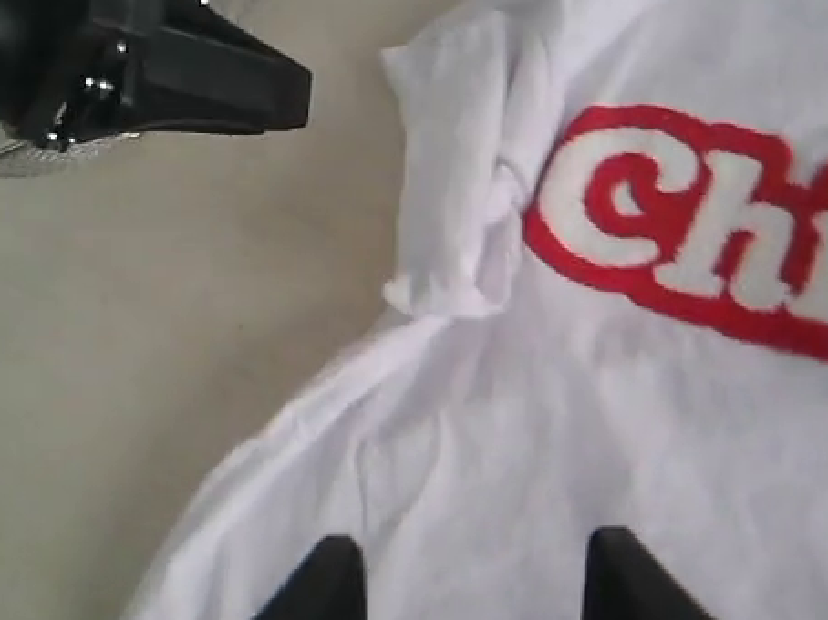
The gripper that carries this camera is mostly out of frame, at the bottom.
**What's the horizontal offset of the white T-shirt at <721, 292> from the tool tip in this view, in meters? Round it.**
0.10 m right

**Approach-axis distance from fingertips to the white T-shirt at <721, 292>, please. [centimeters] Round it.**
22 cm

